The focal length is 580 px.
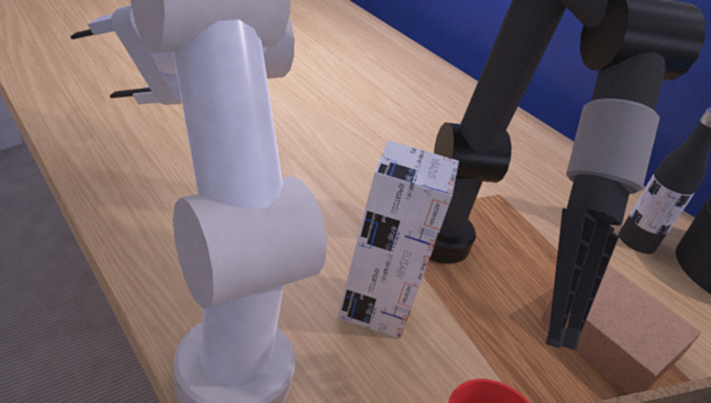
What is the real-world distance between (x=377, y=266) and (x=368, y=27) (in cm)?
99.1

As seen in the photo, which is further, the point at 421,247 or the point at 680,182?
the point at 680,182

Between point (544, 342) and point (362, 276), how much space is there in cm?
25.1

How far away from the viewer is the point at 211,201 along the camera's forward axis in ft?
1.415

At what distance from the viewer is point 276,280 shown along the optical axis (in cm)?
45.1

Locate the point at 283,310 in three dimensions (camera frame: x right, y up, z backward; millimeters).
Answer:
(-82, -125, -661)

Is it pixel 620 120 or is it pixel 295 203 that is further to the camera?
pixel 620 120

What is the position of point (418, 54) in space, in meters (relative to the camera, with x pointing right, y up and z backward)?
(0.151, 0.352, -1.378)

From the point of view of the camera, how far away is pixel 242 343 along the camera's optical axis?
0.496 m

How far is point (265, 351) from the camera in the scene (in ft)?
1.714

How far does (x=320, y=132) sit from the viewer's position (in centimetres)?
99.7

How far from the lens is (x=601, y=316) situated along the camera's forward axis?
684 millimetres

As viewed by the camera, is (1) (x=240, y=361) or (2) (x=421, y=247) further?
(2) (x=421, y=247)

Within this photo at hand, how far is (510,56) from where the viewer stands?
604 mm

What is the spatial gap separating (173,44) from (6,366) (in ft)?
3.758

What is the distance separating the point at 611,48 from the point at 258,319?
1.247 feet

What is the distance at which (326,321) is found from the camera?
660 millimetres

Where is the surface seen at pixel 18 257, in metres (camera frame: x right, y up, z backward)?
(-0.874, -0.145, -1.497)

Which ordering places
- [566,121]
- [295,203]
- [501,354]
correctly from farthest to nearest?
1. [566,121]
2. [501,354]
3. [295,203]

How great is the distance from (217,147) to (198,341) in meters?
0.230

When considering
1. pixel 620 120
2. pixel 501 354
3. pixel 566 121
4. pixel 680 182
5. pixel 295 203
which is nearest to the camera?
pixel 295 203

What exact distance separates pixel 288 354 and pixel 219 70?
11.51 inches

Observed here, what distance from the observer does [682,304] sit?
2.658ft
